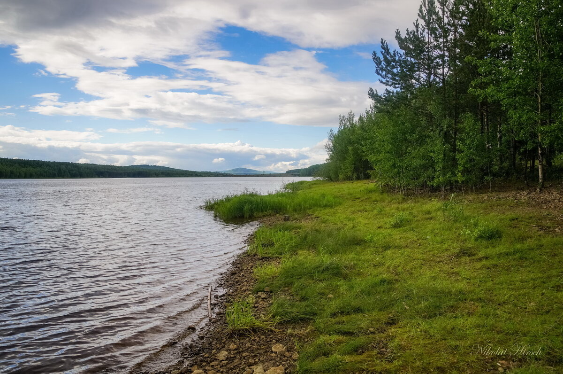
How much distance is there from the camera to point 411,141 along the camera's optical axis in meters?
23.6

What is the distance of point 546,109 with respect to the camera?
15328 mm

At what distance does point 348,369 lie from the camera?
4637 millimetres

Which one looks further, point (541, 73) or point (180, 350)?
point (541, 73)

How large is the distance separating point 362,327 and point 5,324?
8.69 m

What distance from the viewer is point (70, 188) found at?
2958 inches

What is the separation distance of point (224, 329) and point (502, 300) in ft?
19.7

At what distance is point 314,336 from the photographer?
5.90m

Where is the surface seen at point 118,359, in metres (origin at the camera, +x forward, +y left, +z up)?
(6.12, 3.30, -3.49)

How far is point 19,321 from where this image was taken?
7742mm

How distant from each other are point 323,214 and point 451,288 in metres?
14.1

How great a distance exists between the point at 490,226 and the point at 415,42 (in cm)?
1586

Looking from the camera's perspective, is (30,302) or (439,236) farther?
(439,236)

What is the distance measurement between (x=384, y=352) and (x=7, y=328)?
345 inches

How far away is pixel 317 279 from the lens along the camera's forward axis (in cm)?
874

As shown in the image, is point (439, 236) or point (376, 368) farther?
point (439, 236)

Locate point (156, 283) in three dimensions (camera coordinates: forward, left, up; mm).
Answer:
(10445, 4333, -3325)

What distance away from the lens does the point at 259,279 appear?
9.70 metres

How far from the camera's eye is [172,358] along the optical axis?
5953 mm

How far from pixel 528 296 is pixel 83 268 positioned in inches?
569

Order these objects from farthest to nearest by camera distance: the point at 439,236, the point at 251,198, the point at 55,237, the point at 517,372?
the point at 251,198 > the point at 55,237 > the point at 439,236 > the point at 517,372

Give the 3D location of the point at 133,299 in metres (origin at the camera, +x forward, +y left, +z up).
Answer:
(9.11, 4.49, -3.38)

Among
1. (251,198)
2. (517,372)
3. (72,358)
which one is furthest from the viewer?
(251,198)
